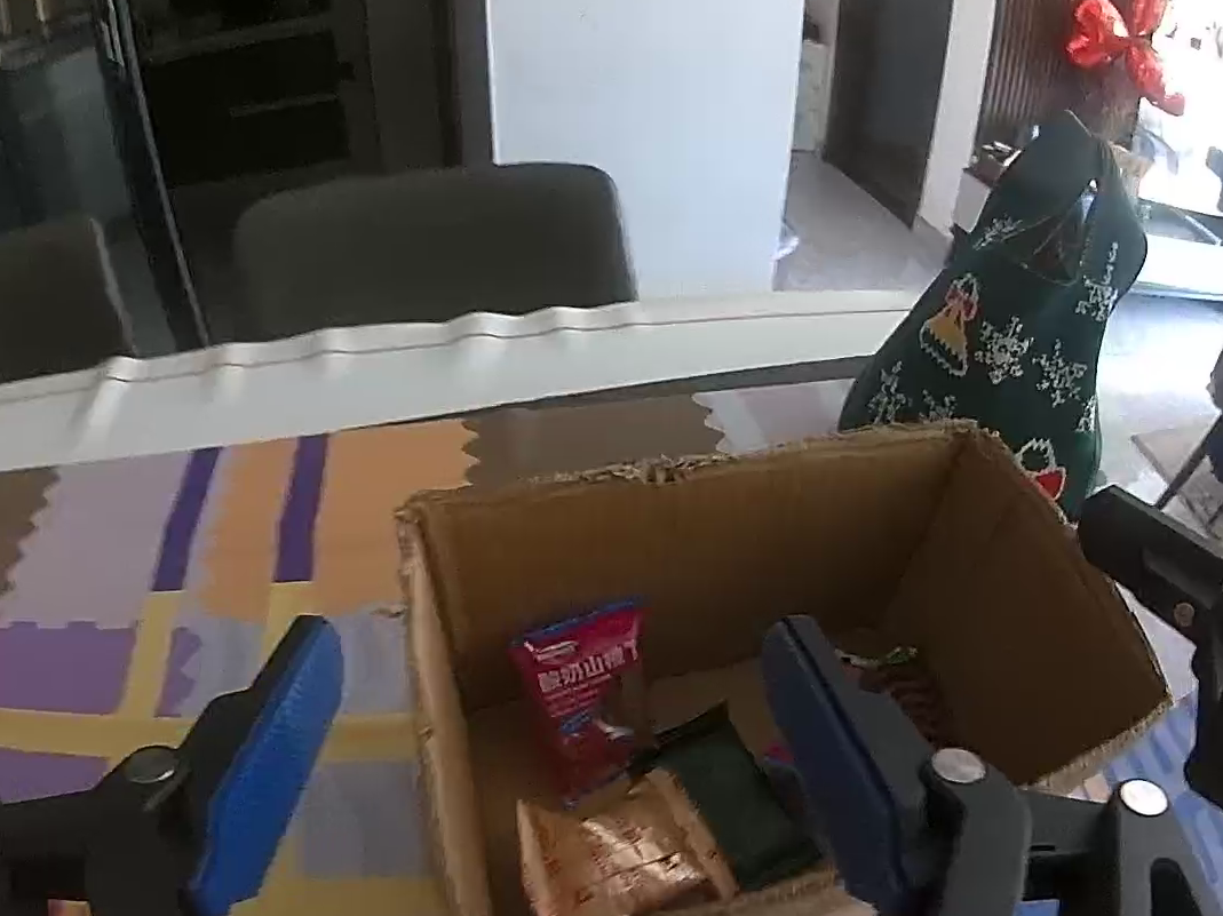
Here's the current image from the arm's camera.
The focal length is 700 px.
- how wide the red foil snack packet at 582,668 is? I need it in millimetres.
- 46 millimetres
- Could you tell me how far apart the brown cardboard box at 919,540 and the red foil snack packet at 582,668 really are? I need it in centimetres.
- 17 centimetres
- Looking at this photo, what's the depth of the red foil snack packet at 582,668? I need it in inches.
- 11 inches
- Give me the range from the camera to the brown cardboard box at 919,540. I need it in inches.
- 12 inches
